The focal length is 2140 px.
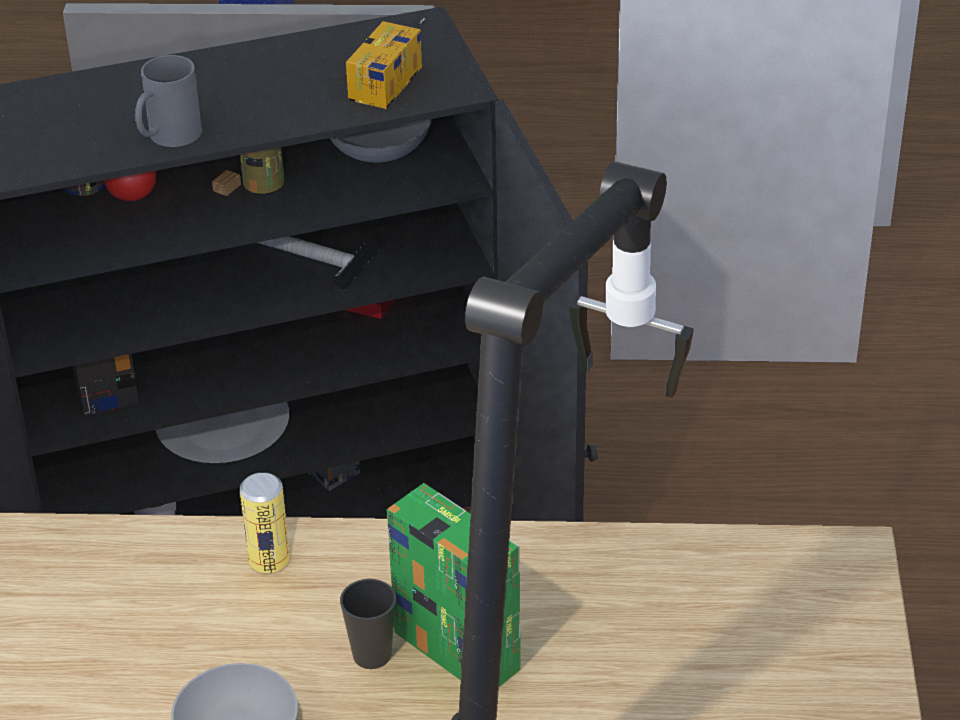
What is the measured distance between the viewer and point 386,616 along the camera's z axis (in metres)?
2.547

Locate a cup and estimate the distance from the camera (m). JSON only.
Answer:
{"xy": [369, 621], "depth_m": 2.539}

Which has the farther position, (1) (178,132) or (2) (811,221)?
(2) (811,221)

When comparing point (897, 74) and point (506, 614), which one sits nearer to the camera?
point (506, 614)

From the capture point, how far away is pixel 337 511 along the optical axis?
12.508 feet

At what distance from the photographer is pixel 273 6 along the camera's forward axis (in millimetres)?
4256

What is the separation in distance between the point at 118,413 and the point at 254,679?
3.438 feet

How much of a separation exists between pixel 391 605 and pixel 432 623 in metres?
0.055

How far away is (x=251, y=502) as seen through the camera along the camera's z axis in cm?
265.3

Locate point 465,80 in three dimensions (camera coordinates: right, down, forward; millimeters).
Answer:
(-23, -438, 3348)

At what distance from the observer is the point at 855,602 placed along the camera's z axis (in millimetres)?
2679

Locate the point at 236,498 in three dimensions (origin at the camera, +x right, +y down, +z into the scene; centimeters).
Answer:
(-43.8, 24.9, 384.3)

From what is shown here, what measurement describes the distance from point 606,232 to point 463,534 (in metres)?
0.473

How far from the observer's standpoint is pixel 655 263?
3984 mm

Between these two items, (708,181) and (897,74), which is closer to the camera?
(708,181)

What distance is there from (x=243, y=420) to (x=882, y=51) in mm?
1277

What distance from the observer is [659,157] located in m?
3.831

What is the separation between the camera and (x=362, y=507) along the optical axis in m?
3.819
